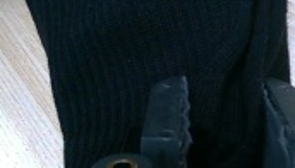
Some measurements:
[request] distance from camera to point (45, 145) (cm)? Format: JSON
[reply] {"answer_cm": 14.4}
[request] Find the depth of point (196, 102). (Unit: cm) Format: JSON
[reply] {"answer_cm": 9.5}
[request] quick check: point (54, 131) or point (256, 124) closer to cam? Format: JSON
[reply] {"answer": "point (256, 124)"}
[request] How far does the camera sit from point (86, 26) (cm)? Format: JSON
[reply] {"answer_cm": 10.7}
